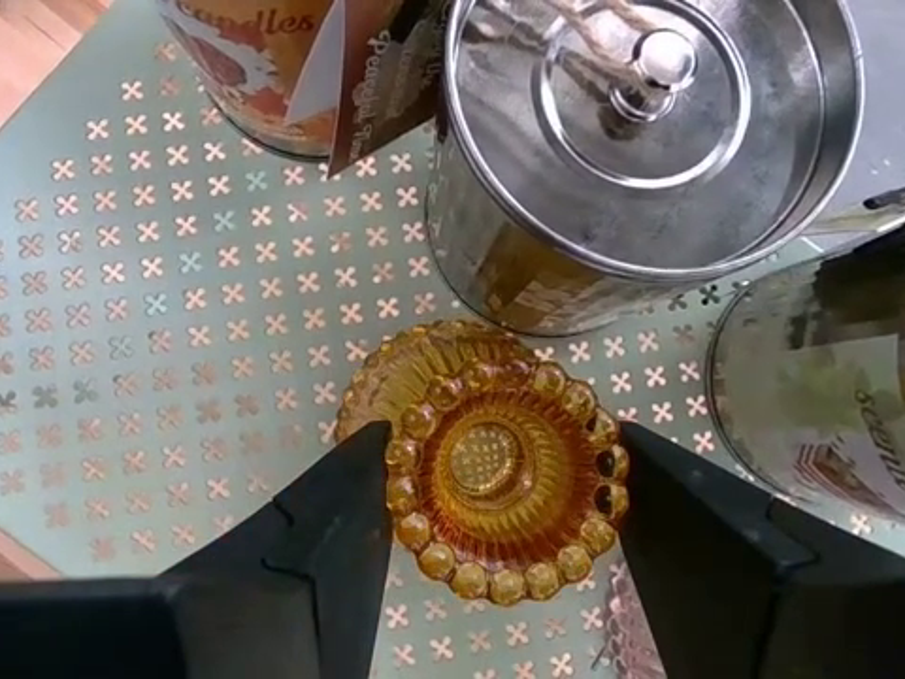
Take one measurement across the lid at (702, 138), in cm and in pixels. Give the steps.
Physical size ≈ 7.2 cm
Edge pixels: (459, 138), (855, 138)
Size in the image = 855 − 459 = 396 px
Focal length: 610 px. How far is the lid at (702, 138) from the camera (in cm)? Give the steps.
Depth = focal length × physical size / size in the image = 610 × 7.2 / 396 = 11.1 cm
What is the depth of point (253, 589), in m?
0.047
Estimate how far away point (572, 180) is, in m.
0.105
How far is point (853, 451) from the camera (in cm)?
13.5
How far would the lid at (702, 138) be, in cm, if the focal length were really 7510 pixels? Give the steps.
Depth = focal length × physical size / size in the image = 7510 × 7.2 / 396 = 136.5 cm
